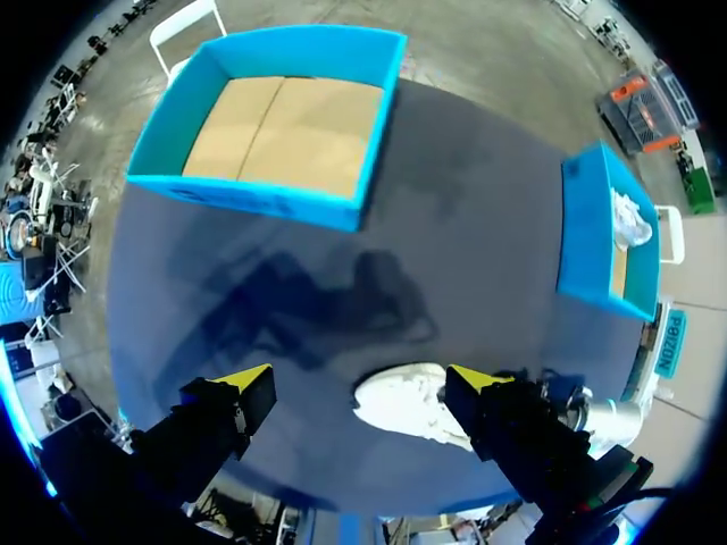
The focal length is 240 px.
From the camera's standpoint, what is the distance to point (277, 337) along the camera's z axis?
0.356 meters

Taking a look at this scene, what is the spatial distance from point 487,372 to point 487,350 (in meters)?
0.046

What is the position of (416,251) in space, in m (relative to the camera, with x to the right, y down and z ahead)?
(0.083, -0.040, 0.356)

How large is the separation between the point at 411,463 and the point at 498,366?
0.260 m

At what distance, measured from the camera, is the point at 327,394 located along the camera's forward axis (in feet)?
1.183

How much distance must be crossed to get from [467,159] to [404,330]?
12.25 inches

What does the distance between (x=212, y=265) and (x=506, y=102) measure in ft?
6.179

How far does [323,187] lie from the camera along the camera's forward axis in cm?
34.4

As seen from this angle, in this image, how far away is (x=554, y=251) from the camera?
361 millimetres

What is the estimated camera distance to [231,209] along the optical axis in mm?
346

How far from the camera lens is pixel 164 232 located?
343 mm

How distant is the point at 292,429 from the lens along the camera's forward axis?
0.362 metres

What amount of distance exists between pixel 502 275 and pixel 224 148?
0.541 metres

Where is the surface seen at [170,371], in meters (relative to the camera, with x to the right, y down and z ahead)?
(-0.395, 0.194, 0.353)

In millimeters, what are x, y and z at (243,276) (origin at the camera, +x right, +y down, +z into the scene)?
(-187, -3, 351)

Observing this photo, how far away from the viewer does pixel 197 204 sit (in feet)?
1.127

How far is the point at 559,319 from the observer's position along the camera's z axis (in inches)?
14.42

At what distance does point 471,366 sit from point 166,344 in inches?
23.00
